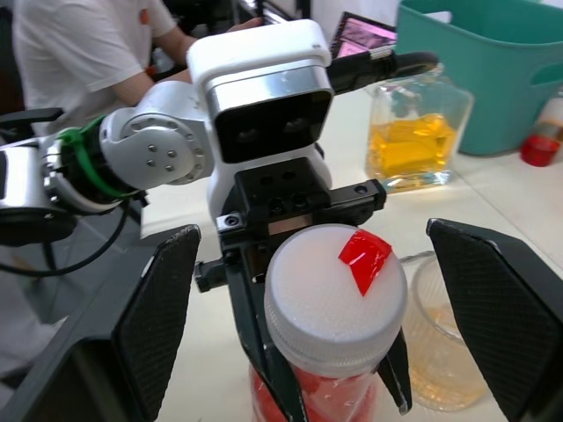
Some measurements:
1. Camera distance of the cap at (334, 294)?
[A] 0.089 metres
[B] 0.019 metres
[C] 0.009 metres
[D] 0.042 metres
A
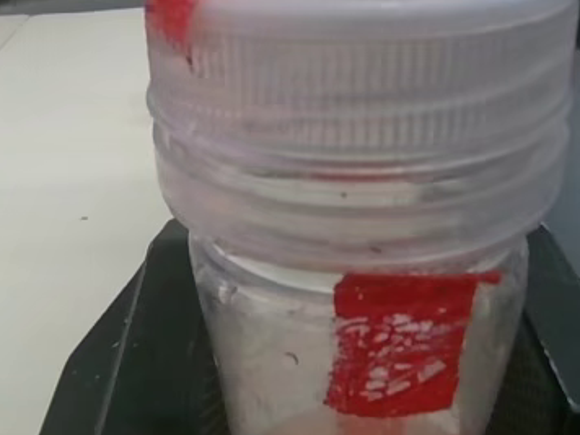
2. Camera distance of the spot at pixel (549, 171)?
[A] 0.029 metres
[B] 0.058 metres
[C] 0.243 metres
[D] 0.119 metres
B
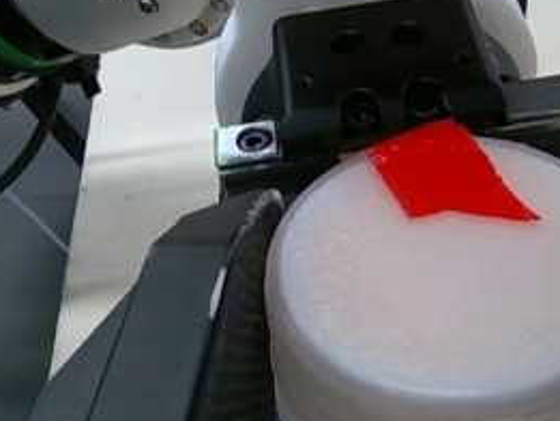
3. Camera distance of the spot at pixel (86, 407)?
[A] 0.116 metres
[B] 0.209 metres
[C] 0.036 metres
[D] 0.064 metres
D
